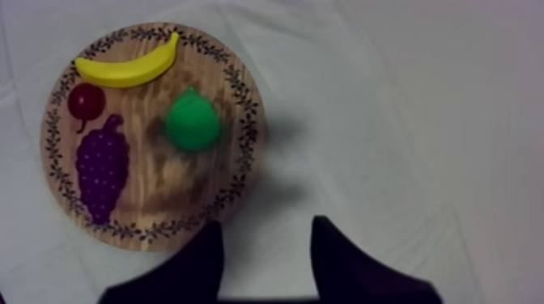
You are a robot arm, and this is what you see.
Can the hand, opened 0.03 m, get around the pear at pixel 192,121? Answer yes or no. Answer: No
